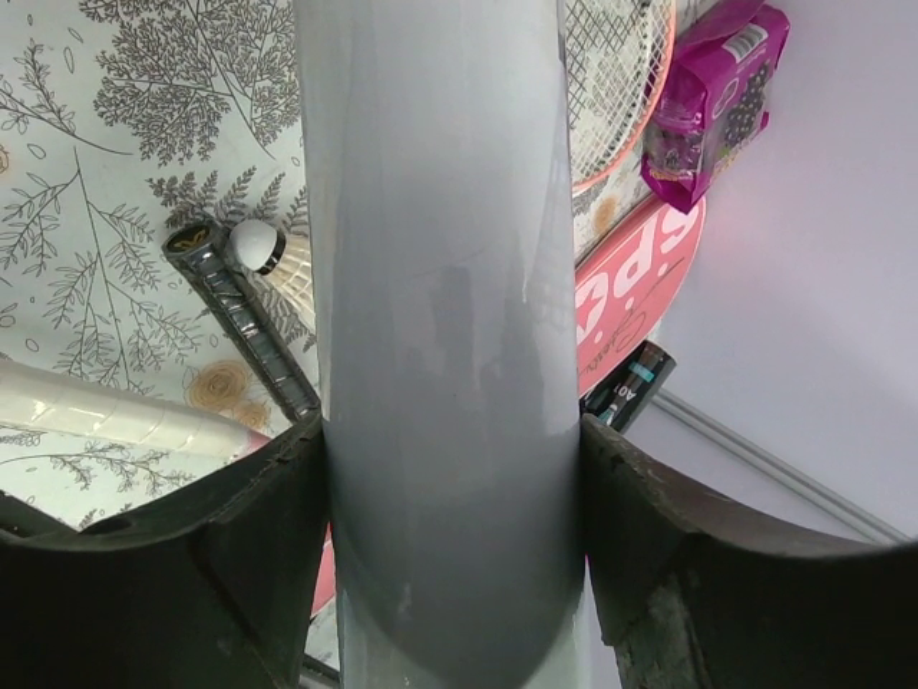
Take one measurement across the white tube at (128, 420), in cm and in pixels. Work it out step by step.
Physical size ≈ 2.4 cm
Endpoints: (123, 442), (135, 393)
Apparent size = √((135 − 123)² + (442 − 393)²) = 50 px
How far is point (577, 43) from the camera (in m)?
0.410
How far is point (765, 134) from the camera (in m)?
0.619
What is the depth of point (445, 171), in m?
0.105
